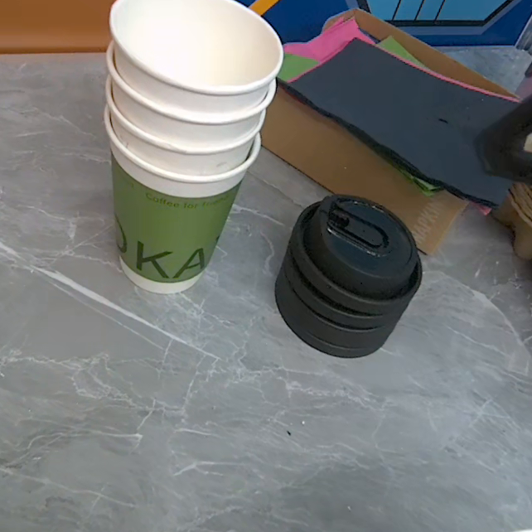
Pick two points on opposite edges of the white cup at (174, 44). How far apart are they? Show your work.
Actual span ~ 8.5 cm
Edges: (110, 30), (279, 69)
Span in pixels = sqrt((279 - 110)**2 + (69 - 30)**2) = 173 px
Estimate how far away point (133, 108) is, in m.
0.28
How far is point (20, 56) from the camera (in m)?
0.51
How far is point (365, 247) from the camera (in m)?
0.36
